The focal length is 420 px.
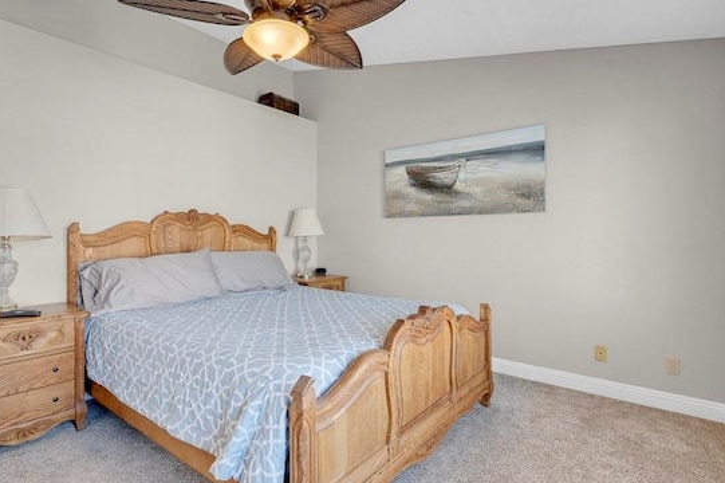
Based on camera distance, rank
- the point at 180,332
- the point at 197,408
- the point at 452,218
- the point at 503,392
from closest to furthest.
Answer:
1. the point at 197,408
2. the point at 180,332
3. the point at 503,392
4. the point at 452,218

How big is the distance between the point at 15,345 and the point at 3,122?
4.48 feet

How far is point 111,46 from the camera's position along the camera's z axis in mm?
3136

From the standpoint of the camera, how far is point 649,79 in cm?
296

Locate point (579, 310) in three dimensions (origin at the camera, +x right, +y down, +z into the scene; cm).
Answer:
(164, 52, 328)

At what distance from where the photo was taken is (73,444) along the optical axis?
2.31 meters

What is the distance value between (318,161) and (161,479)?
3393 mm

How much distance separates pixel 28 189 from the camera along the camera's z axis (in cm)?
257

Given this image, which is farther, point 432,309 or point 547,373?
point 547,373

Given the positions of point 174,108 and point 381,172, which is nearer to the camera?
point 174,108

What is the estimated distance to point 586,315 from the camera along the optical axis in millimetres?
3257

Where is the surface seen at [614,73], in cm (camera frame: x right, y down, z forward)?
(179, -121, 307)

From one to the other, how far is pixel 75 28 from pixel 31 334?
2207 mm

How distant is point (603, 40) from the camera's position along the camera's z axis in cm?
299

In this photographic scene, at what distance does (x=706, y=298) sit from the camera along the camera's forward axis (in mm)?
2840

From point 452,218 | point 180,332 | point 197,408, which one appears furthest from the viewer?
point 452,218

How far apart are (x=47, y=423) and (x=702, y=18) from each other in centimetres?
446

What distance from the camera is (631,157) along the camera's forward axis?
3.03 metres

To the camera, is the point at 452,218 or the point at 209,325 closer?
the point at 209,325

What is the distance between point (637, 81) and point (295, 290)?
9.70 feet

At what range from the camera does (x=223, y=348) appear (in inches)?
71.7

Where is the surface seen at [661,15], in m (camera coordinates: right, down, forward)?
(1.77, -1.35, 2.56)

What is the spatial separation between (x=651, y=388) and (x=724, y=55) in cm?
222
